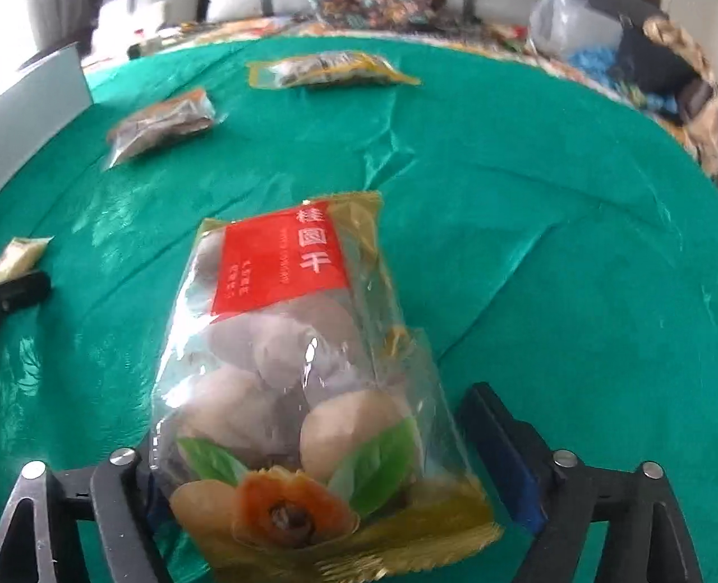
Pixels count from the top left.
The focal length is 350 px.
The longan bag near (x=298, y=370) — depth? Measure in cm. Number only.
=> 7.1
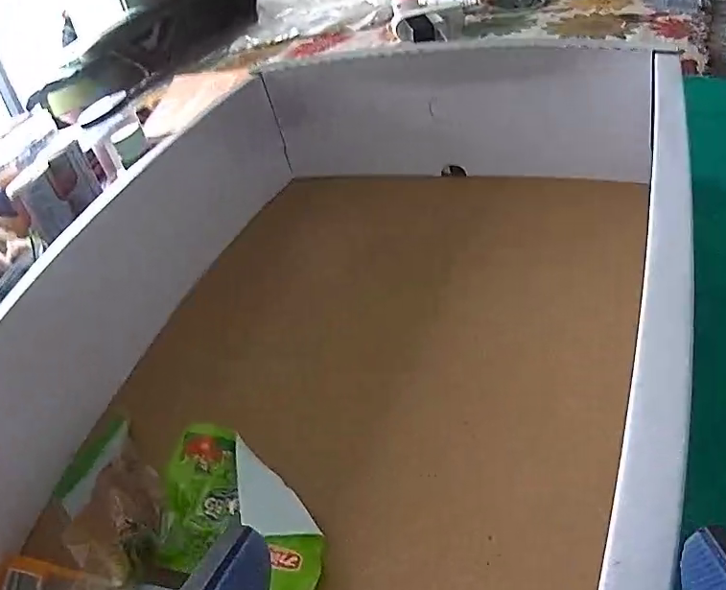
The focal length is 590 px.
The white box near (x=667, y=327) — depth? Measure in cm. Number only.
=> 13.4
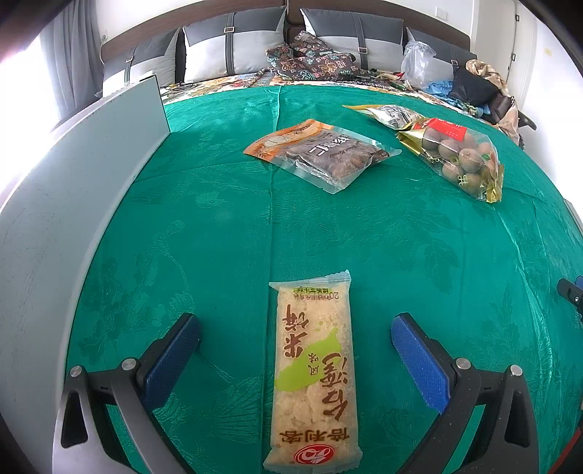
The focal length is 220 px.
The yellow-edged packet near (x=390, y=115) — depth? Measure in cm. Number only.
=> 24.2
